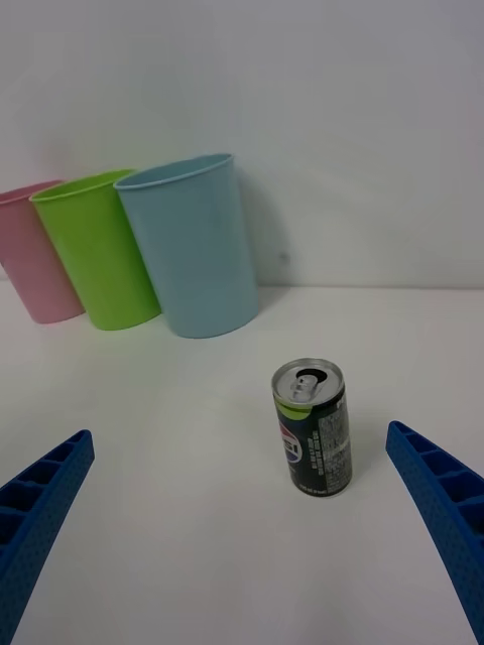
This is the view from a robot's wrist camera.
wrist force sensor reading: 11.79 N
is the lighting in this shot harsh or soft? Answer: fairly soft and even
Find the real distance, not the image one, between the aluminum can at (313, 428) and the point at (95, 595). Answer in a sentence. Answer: Taking depth into account, the aluminum can at (313, 428) and the point at (95, 595) are 7.9 in apart.
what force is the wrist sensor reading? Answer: 11.79 N
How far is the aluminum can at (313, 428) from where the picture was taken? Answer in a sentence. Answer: The aluminum can at (313, 428) lies at roughly 10.8 in from the camera.
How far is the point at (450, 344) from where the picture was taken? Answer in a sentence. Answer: Looking through the camera, the point at (450, 344) is about 17.7 in away.
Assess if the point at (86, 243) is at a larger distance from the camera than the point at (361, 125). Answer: yes
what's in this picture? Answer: a small dark soda can with its top opened stands on a white surface between two blue gripper fingers, with pink, green and light blue bins lined up at the back left.
